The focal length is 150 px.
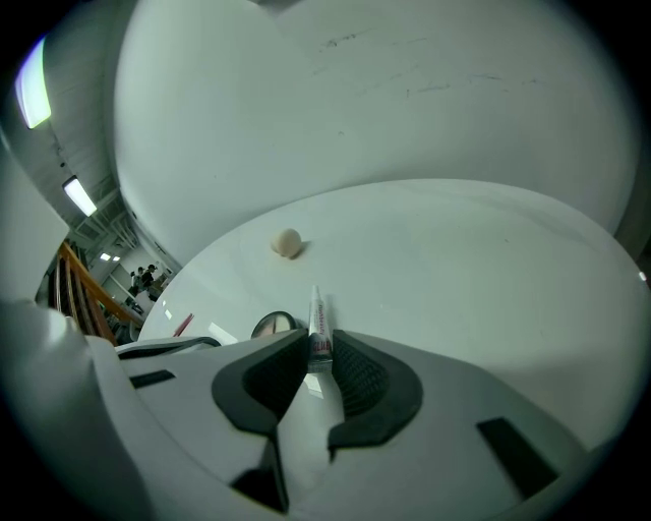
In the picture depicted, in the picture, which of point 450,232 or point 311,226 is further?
point 311,226

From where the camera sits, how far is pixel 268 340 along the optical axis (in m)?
0.086

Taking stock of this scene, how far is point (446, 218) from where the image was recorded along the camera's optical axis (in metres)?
0.159

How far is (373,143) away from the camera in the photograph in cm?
27.8

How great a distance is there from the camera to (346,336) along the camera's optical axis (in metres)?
0.096

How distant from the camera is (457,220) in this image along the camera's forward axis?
15.0 cm

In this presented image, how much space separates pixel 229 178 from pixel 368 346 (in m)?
0.647

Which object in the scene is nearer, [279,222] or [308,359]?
[308,359]

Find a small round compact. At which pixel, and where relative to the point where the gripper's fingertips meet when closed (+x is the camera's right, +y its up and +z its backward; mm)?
(272, 326), offset (-40, -10, -23)

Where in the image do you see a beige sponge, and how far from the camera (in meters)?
(287, 242), 0.212 meters

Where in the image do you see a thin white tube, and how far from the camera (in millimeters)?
(319, 324), 115 millimeters

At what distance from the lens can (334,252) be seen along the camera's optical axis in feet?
0.652

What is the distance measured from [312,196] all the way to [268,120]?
0.784 feet

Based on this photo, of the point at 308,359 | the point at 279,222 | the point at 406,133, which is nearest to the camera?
the point at 308,359

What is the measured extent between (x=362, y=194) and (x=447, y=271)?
228 millimetres

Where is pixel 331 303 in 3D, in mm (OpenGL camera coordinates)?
(8, -46, -146)

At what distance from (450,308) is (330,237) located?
17.3 centimetres

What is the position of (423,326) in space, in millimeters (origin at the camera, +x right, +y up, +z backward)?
(74, -52, -97)

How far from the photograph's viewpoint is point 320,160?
345 mm

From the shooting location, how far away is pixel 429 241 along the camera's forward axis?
147 mm
